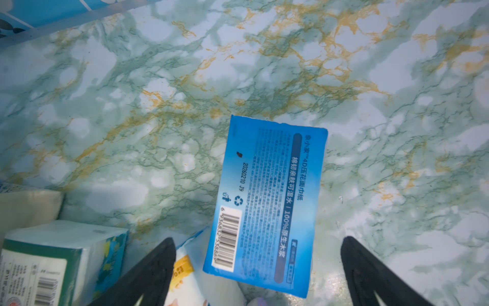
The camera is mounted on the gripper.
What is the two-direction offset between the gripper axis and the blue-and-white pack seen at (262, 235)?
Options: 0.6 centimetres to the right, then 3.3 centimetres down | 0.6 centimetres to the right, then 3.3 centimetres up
0.6 centimetres to the right, then 3.3 centimetres down
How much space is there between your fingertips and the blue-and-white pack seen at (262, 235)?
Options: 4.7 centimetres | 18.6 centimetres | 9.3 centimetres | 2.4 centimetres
4.7 centimetres
